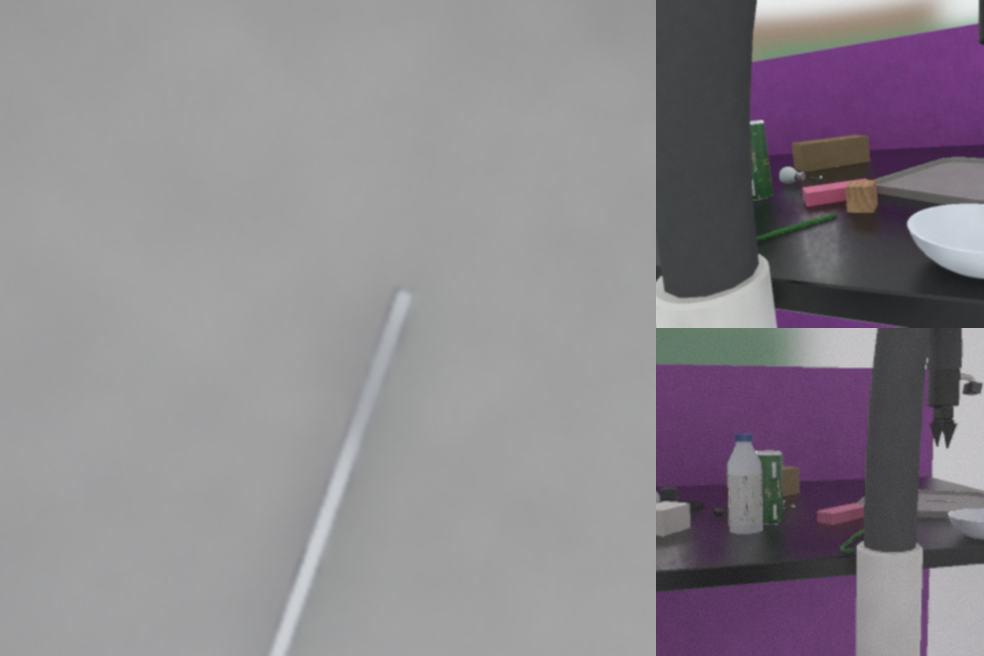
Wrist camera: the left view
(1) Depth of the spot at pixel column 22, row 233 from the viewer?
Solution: 245 mm.
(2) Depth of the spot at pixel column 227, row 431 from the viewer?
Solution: 243 mm.
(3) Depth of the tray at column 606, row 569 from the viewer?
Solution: 236 mm.
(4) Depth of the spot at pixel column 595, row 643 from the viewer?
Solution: 237 mm.
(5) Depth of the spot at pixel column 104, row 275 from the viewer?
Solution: 244 mm.
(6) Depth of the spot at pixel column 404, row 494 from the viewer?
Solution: 240 mm.
